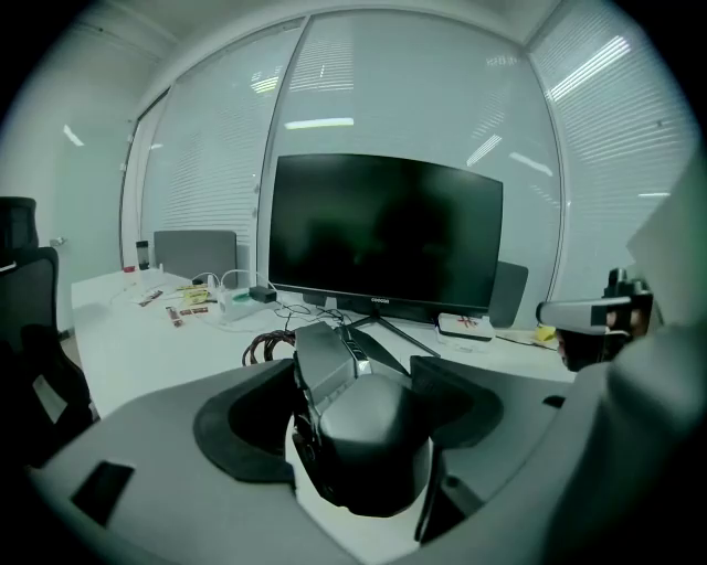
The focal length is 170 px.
Q1. depth of the spot at pixel <255, 178>
A1. ~52.6 cm

Q2. At what distance from the camera does the spot at pixel <373, 198> appear?
A2. ~36.4 cm

Q3. What's the range from the camera to the spot at pixel <485, 321>?
A3. ~41.4 cm

Q4. Tell me if the spot at pixel <217, 170> is nearer to the camera than 110 cm.
A4. yes

Q5. Would you say the spot at pixel <479, 188> sits under 18 cm away from the camera?
A5. no

